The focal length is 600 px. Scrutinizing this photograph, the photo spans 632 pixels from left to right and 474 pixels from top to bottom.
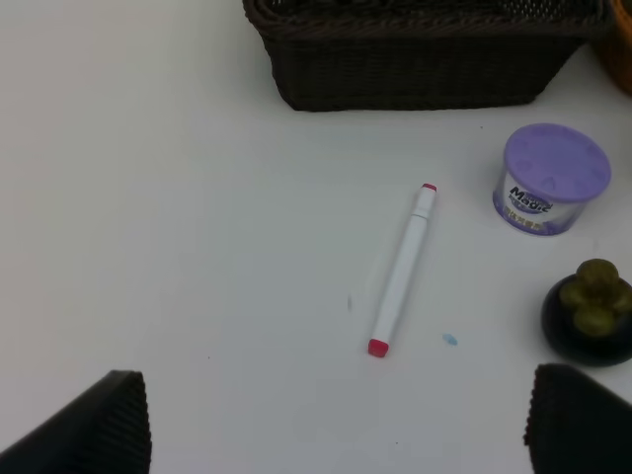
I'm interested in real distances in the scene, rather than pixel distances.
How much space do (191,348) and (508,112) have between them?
0.45 m

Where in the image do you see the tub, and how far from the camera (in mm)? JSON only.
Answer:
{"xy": [552, 178], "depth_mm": 534}

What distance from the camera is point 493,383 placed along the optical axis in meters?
0.50

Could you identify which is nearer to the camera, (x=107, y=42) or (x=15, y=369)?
(x=15, y=369)

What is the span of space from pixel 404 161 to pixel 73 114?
14.46 inches

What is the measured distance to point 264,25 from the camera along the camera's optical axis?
0.54 meters

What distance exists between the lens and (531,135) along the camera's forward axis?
56.4cm

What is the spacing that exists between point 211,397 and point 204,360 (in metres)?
0.03

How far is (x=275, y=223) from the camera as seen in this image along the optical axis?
0.59m

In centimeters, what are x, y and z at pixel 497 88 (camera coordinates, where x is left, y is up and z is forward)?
(-19.0, 16.5, 65.1)

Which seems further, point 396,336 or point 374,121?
point 374,121

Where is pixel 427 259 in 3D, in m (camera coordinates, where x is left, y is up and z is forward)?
(-0.101, -0.018, 0.574)

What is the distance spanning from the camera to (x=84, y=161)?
625 mm

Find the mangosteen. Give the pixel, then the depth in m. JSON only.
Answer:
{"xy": [592, 310], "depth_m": 0.474}

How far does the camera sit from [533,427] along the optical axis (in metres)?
0.12

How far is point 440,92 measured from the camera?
0.65 m

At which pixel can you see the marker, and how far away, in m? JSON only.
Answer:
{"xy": [401, 270], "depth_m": 0.546}

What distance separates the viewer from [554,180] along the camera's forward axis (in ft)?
1.75

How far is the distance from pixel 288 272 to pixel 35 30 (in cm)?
47.9

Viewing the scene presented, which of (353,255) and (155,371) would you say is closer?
(155,371)
